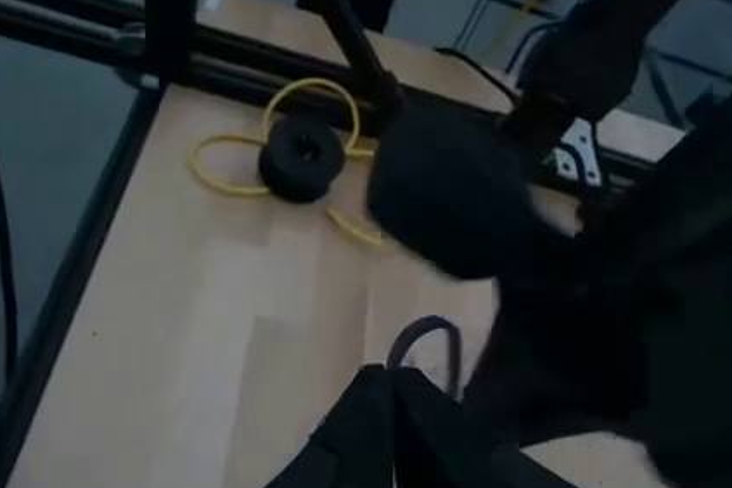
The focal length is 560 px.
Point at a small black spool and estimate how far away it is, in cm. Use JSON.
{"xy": [300, 163], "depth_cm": 46.0}
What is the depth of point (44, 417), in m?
0.338
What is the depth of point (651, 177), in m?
0.158
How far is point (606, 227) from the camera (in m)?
0.162
